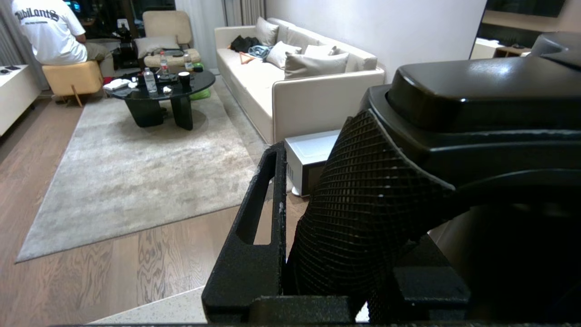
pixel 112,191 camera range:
7 feet
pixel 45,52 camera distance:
10 feet
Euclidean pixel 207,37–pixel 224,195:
10 feet
